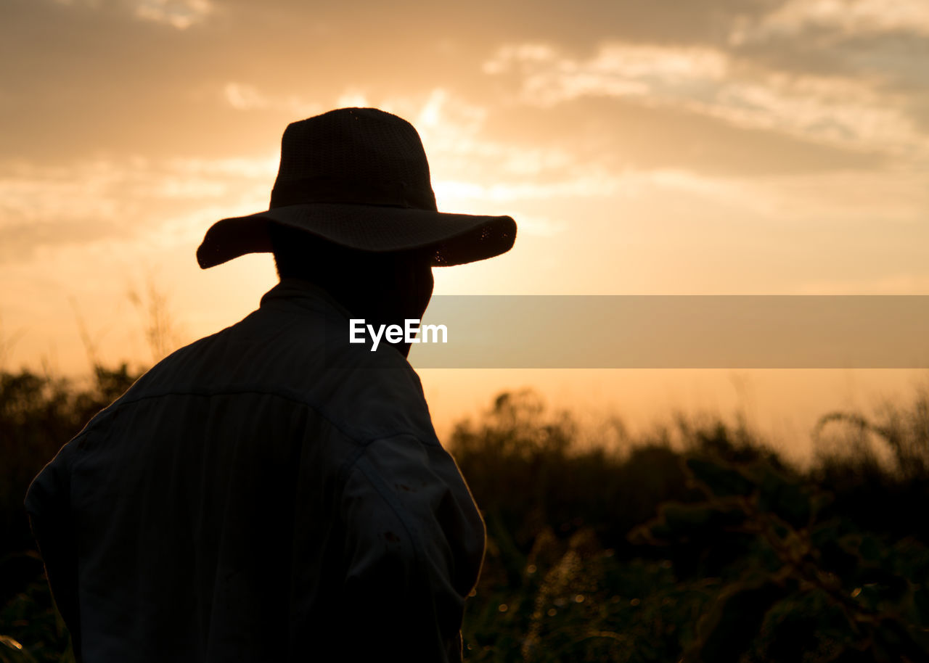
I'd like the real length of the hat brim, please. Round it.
34 centimetres end to end.
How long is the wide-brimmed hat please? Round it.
About 34 centimetres, I think.
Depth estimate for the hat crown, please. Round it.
It's about 146 centimetres away.
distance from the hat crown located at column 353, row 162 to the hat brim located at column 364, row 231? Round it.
Around 13 centimetres.
